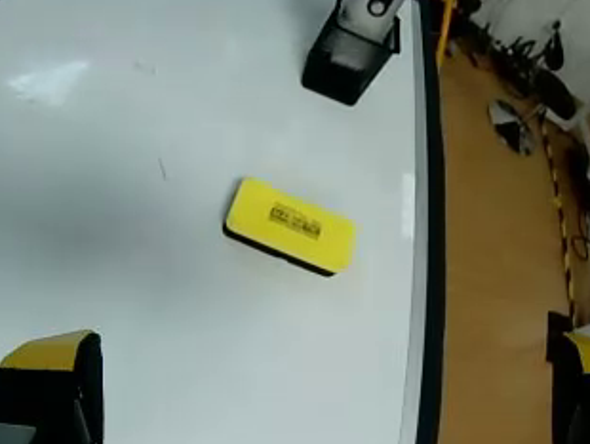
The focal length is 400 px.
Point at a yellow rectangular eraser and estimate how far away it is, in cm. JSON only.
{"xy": [269, 220], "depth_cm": 32.8}
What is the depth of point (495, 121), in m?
2.100
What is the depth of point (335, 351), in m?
0.315
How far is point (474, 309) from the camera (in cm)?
137.7
